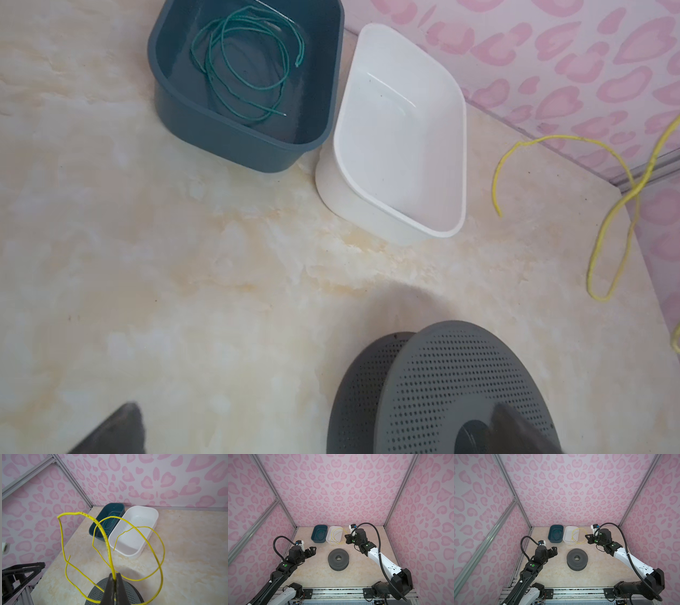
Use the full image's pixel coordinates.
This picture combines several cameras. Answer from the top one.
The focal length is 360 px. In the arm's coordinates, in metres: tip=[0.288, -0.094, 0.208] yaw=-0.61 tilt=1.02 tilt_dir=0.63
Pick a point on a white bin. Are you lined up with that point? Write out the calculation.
White bin: at (345, 191)
Going straight down, the gripper lands at: (173, 422)
Offset right in the picture ≈ 0.117 m
Offset up in the picture ≈ 0.175 m
Picture right, in the arm's axes = (cos(yaw), sin(yaw)) = (cos(-0.61), sin(-0.61)) = (0.820, -0.573)
Picture up, in the arm's axes = (-sin(yaw), cos(yaw)) = (0.573, 0.820)
Move = offset right × picture right + offset up × picture up = 0.117 × (0.820, -0.573) + 0.175 × (0.573, 0.820) = (0.196, 0.076) m
Goal = tip + move = (0.288, -0.094) + (0.196, 0.076) = (0.484, -0.018) m
Distance to move = √(0.196² + 0.076²) = 0.210 m
Lined up (within 0.02 m)? 0.210 ≥ 0.02, so no
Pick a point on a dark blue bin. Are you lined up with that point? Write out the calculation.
Dark blue bin: at (200, 118)
Going straight down, the gripper lands at: (173, 422)
Offset right in the picture ≈ -0.020 m, ignoring height (the point only appears right of the landing spot because of the viewpoint)
Offset up in the picture ≈ 0.201 m
Picture right, in the arm's axes = (cos(yaw), sin(yaw)) = (cos(-0.61), sin(-0.61)) = (0.820, -0.573)
Picture up, in the arm's axes = (-sin(yaw), cos(yaw)) = (0.573, 0.820)
Move = offset right × picture right + offset up × picture up = -0.020 × (0.820, -0.573) + 0.201 × (0.573, 0.820) = (0.099, 0.176) m
Goal = tip + move = (0.288, -0.094) + (0.099, 0.176) = (0.387, 0.082) m
Distance to move = √(0.099² + 0.176²) = 0.202 m
Lined up (within 0.02 m)? 0.202 ≥ 0.02, so no
